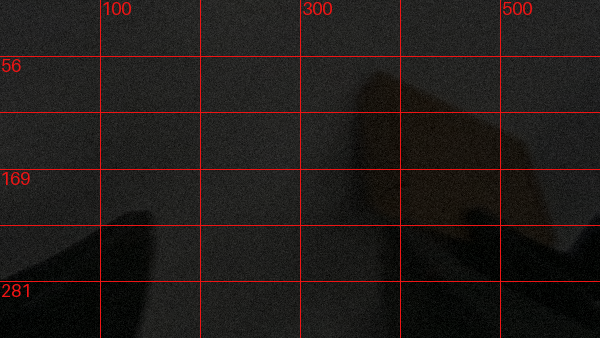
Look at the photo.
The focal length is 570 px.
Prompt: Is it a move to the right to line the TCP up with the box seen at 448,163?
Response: yes

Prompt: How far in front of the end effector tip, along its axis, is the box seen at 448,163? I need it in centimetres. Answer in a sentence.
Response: Along where the gripper points, the separation between its tips and the box seen at 448,163 is 12.8 centimeters.

